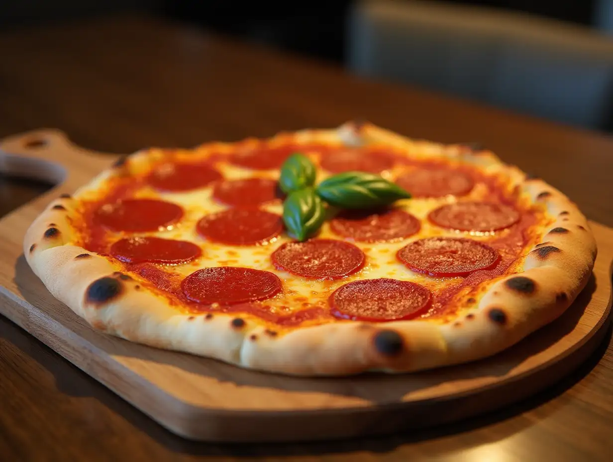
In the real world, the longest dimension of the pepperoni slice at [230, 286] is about 4.7 centimeters.
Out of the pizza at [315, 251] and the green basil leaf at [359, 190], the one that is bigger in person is the pizza.
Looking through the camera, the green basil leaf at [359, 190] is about 58.5 centimeters away.
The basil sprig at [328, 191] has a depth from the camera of 59.0 centimeters.
